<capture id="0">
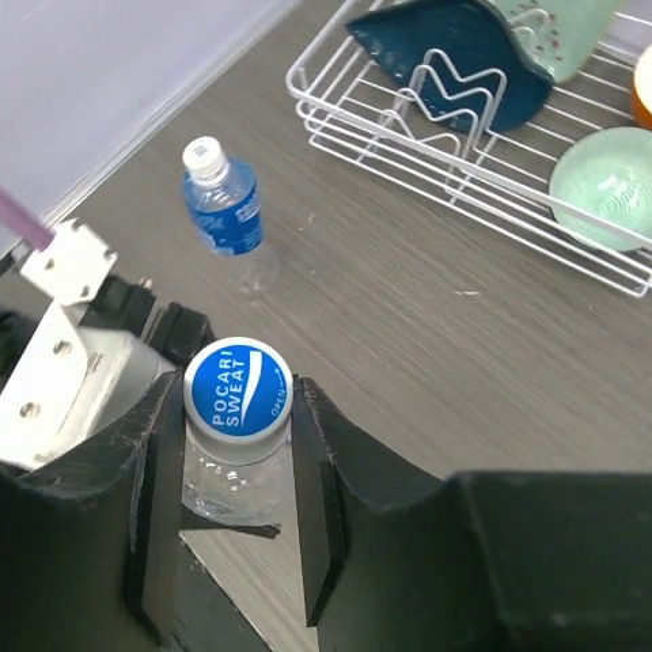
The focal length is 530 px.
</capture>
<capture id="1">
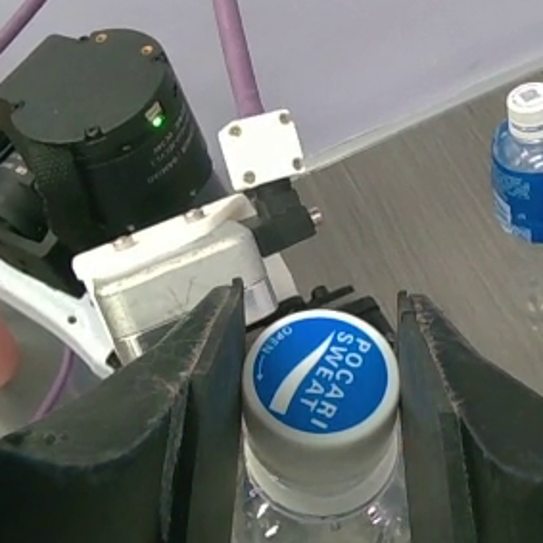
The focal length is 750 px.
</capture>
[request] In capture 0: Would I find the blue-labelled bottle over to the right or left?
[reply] left
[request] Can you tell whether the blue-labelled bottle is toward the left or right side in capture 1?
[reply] right
